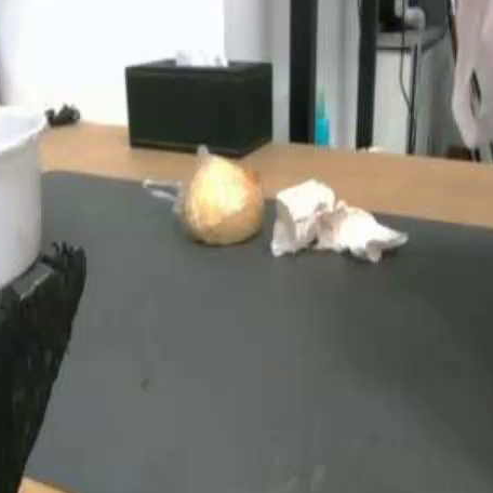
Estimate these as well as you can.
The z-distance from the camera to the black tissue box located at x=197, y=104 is 78 cm.
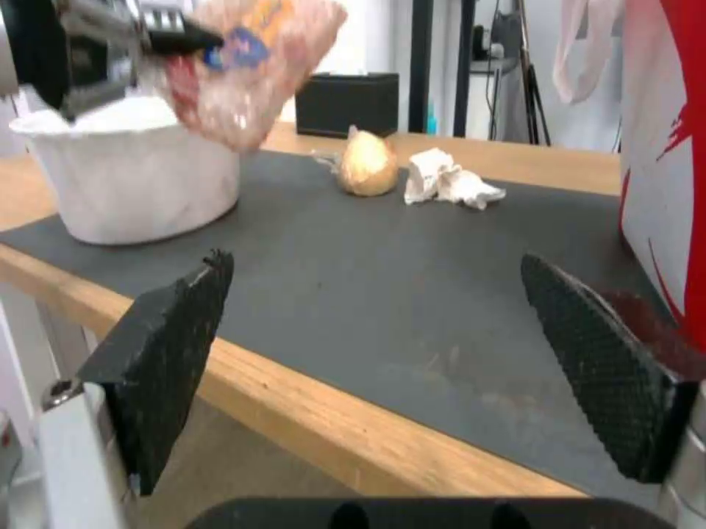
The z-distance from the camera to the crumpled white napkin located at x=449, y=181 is 44 cm.
